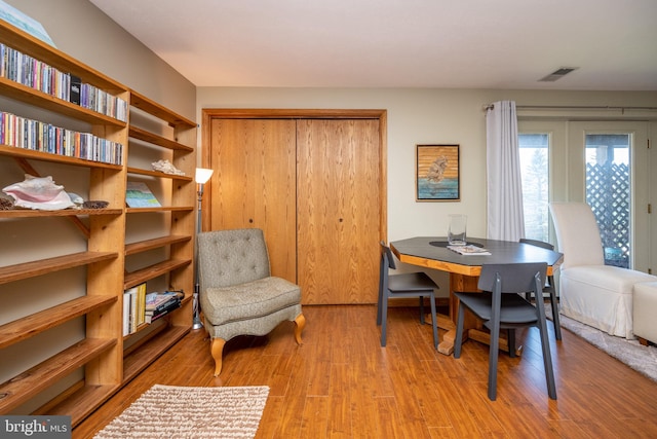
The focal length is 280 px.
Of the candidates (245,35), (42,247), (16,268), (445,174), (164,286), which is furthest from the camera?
(445,174)

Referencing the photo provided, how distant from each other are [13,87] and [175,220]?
1.50 m

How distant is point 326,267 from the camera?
126 inches

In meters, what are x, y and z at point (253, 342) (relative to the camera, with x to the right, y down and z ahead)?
(-0.63, 1.03, 2.32)

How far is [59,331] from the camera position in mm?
1579

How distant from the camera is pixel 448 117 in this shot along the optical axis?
10.4 ft

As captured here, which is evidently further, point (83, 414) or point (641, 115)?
point (641, 115)

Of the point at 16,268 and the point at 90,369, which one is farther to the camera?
the point at 90,369

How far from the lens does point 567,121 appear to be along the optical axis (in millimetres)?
3254

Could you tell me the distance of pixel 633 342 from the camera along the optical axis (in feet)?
7.33

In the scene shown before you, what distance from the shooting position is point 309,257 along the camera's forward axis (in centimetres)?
320

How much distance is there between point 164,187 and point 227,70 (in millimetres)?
1273

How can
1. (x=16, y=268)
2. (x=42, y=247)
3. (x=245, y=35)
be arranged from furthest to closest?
(x=245, y=35)
(x=42, y=247)
(x=16, y=268)

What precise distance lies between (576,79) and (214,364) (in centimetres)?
433

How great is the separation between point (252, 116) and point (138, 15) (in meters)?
1.34

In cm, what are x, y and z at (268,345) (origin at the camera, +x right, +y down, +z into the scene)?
(-49, 103, 226)

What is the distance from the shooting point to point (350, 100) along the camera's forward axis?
3.12 metres

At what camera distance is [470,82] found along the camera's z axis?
118 inches

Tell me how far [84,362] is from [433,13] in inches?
117

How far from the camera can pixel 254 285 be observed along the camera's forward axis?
2.36 meters

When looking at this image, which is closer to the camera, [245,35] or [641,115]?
[245,35]

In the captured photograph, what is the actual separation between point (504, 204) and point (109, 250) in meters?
3.54

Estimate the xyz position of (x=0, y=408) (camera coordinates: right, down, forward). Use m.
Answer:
(-1.27, 0.73, 1.08)
